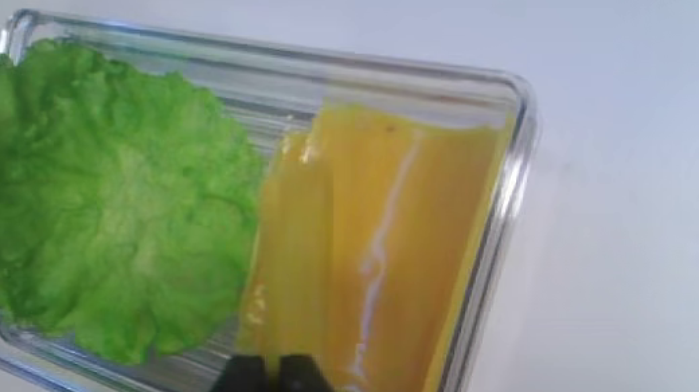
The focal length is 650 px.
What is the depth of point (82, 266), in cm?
27.4
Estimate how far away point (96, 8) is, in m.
0.325
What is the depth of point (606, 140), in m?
0.225
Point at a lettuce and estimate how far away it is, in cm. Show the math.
Pixel: (90, 183)
Edge pixels: (46, 333), (125, 64)
Span in the image = sqrt((125 - 46)^2 + (333 - 64)^2) = 280 px
Real span: about 11.5 cm
Depth = focal length * real span / span in the image = 650 * 11.5 / 280 = 26.7 cm
